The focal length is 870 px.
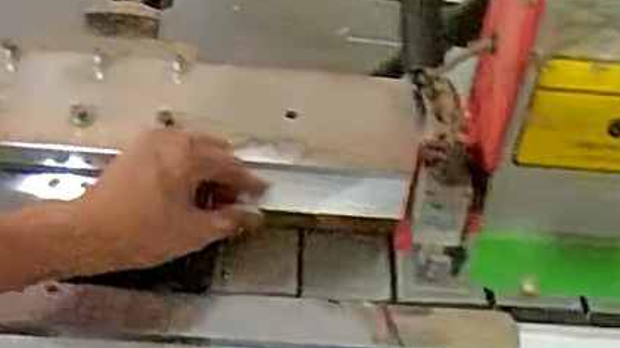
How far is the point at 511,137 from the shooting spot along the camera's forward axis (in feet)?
1.589

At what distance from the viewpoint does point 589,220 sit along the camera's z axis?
1.671 feet

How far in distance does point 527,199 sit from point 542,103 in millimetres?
70

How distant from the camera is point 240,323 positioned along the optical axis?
0.546m

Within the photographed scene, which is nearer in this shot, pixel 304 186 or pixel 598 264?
pixel 598 264

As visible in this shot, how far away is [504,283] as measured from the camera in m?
0.550

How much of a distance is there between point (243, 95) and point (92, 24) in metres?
0.196

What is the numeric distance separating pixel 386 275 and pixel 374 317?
0.032 metres

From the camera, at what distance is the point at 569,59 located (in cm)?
43.3

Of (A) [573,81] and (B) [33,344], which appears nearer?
(A) [573,81]

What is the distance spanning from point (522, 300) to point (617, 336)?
3.23 inches

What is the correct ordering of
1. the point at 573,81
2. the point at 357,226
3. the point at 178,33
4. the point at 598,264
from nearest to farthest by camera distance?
the point at 573,81 < the point at 598,264 < the point at 357,226 < the point at 178,33

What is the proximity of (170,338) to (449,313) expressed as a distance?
180mm

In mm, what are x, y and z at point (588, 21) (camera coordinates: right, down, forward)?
(136, -74, 416)

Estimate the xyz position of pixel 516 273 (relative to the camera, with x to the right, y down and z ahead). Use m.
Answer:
(0.130, 0.062, 0.543)

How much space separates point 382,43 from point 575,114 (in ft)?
1.335

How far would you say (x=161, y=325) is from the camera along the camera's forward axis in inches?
21.27

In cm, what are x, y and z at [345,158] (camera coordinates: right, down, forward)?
(2.6, -1.2, 63.4)

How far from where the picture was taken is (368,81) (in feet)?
2.234

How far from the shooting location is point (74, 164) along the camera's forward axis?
62.7cm

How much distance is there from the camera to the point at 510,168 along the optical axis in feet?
1.605

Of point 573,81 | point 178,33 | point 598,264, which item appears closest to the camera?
point 573,81

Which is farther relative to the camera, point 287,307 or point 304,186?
point 304,186
